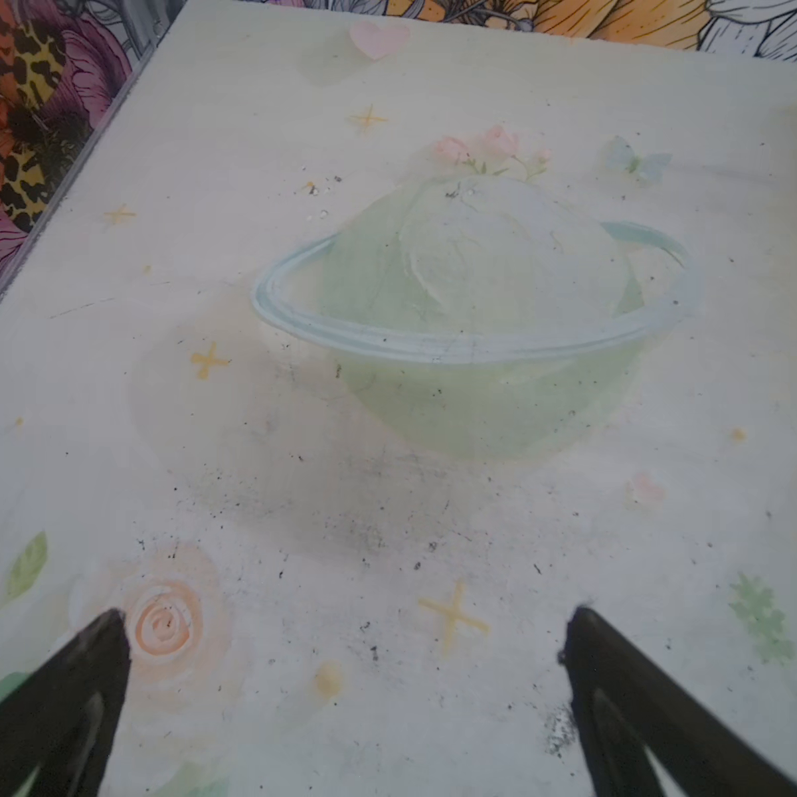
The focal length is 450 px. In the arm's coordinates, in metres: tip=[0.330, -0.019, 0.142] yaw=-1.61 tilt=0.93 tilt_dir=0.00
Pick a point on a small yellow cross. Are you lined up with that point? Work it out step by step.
Small yellow cross: at (451, 610)
Going straight down, the gripper lands at: (360, 632)
Offset right in the picture ~ 0.044 m
Offset up in the picture ~ 0.009 m
Picture right, in the arm's axes = (cos(yaw), sin(yaw)) = (cos(-1.61), sin(-1.61)) = (-0.039, -0.999)
Picture up, in the arm's axes = (-sin(yaw), cos(yaw)) = (0.999, -0.039)
Move = offset right * picture right + offset up * picture up = 0.044 * (-0.039, -0.999) + 0.009 * (0.999, -0.039) = (0.007, -0.044) m
New position = tip + move = (0.330, -0.019) + (0.007, -0.044) = (0.337, -0.063) m
Length of the move = sqrt(0.007**2 + (-0.044)**2) = 0.045 m
Lined up (within 0.02 m)? 0.045 >= 0.02, so no
